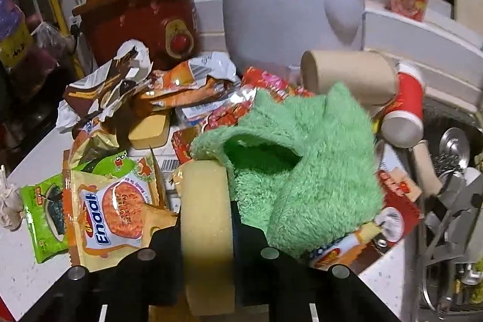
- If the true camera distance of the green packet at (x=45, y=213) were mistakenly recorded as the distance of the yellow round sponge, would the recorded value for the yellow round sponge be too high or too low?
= too high
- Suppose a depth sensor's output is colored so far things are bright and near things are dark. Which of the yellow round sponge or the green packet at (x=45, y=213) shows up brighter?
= the green packet
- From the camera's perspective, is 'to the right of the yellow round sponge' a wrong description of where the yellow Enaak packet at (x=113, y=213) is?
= yes
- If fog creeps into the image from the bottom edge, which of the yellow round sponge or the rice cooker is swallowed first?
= the yellow round sponge
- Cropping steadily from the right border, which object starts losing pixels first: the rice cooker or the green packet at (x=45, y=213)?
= the rice cooker
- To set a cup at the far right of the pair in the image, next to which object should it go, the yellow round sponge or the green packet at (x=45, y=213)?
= the yellow round sponge
